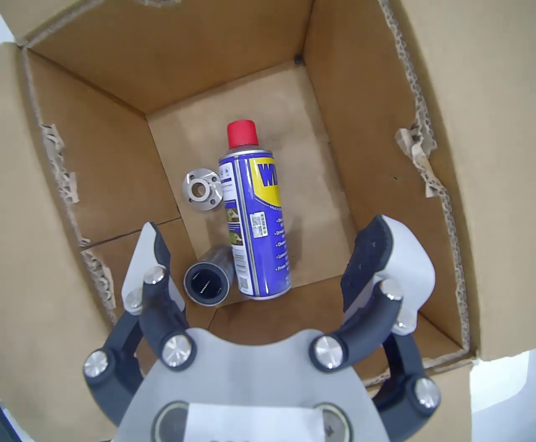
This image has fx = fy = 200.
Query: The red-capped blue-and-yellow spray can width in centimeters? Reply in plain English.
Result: Somewhere near 5.9 centimeters.
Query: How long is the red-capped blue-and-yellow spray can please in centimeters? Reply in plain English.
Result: Approximately 19.1 centimeters.
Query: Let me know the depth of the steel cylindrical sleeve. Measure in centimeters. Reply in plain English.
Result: The steel cylindrical sleeve sits about 22.5 centimeters away.
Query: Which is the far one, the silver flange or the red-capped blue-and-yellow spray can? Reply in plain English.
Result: I think the silver flange.
